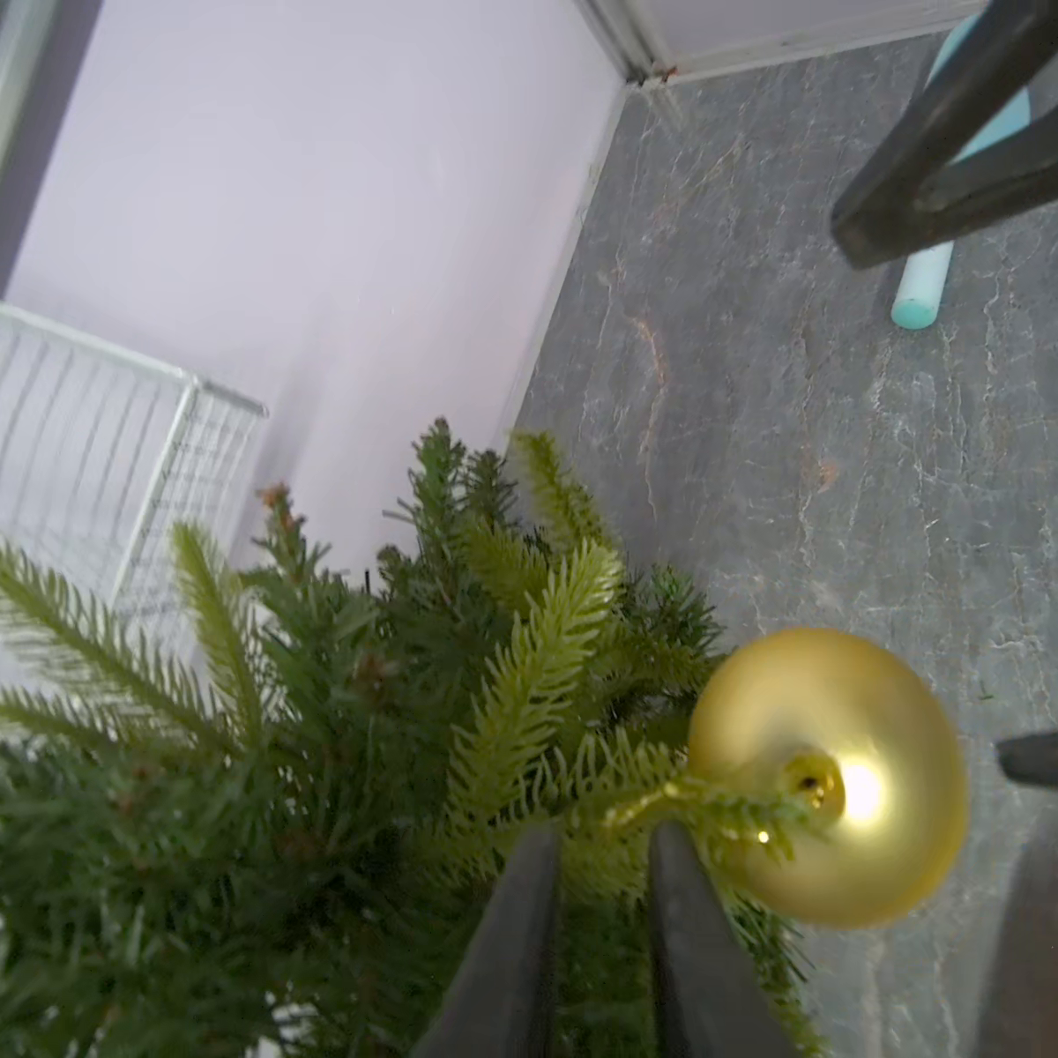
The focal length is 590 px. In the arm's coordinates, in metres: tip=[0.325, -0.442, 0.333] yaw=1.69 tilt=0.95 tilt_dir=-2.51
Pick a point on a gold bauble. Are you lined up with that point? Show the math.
Gold bauble: at (892, 817)
Spot straight below the gripper: (907, 766)
Error right in the image: about 0.038 m, after correcting for the viewing angle (in raw pixels, the point is left of the landing spot)
Error up in the image: about 0.004 m
Image right, in the arm's axes = (cos(yaw), sin(yaw)) = (cos(1.69), sin(1.69)) = (-0.119, 0.993)
Image up, in the arm's axes = (-sin(yaw), cos(yaw)) = (-0.993, -0.119)
Move = error right * image right + error up * image up = 0.038 * (-0.119, 0.993) + 0.004 * (-0.993, -0.119) = (-0.008, 0.037) m
New position = tip + move = (0.325, -0.442) + (-0.008, 0.037) = (0.317, -0.405) m
Distance to move = sqrt((-0.008)^2 + 0.037^2) = 0.038 m
Lined up (within 0.02 m)? 0.038 >= 0.02, so no
